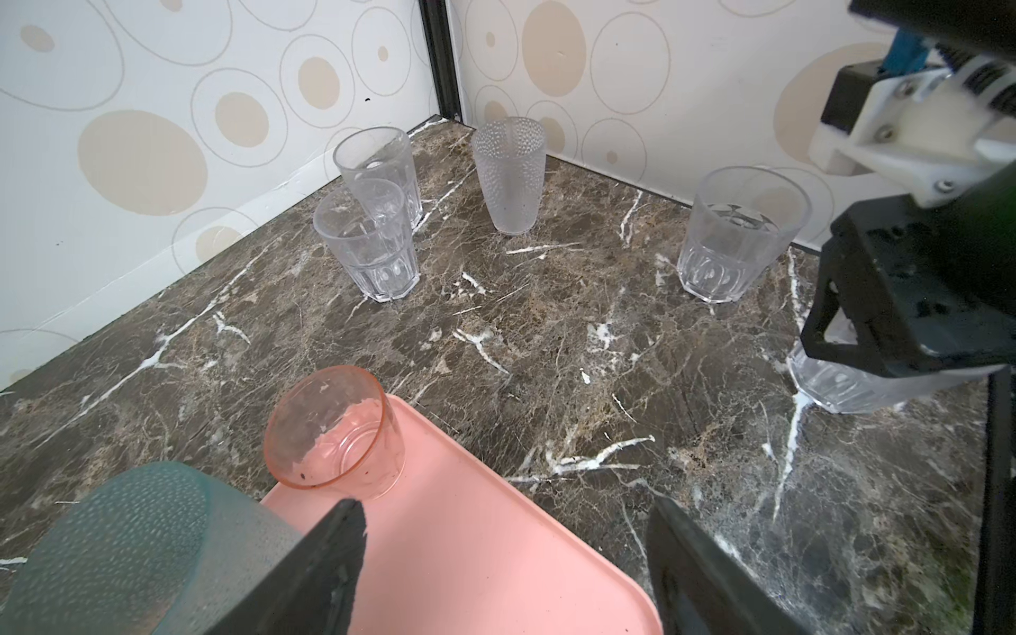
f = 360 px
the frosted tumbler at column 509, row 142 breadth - 67mm
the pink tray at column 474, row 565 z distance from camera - 236mm
